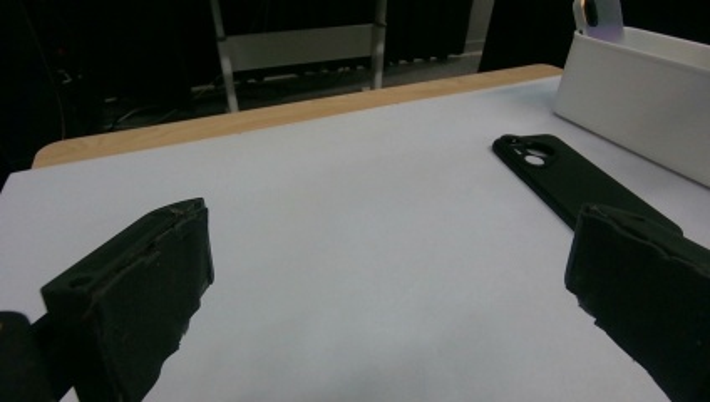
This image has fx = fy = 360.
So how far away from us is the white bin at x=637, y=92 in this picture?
The range from the camera to the white bin at x=637, y=92 is 14.1 inches.
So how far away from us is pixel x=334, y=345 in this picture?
The range from the camera to pixel x=334, y=345 is 8.0 inches.
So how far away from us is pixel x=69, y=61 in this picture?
The range from the camera to pixel x=69, y=61 is 60.7 inches.
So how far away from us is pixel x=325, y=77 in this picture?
The range from the camera to pixel x=325, y=77 is 87.6 inches.
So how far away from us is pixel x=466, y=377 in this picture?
The range from the camera to pixel x=466, y=377 is 7.5 inches.
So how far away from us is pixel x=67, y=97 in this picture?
The range from the camera to pixel x=67, y=97 is 47.0 inches.
